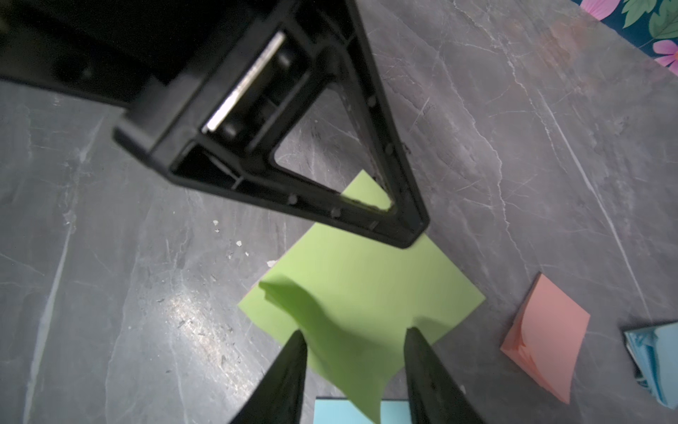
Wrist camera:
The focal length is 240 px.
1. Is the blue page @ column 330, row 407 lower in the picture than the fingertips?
Yes.
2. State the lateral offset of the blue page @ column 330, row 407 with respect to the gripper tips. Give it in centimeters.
Estimate: 1.5cm left.
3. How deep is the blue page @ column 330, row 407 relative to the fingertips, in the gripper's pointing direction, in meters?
That'd be 0.033m.
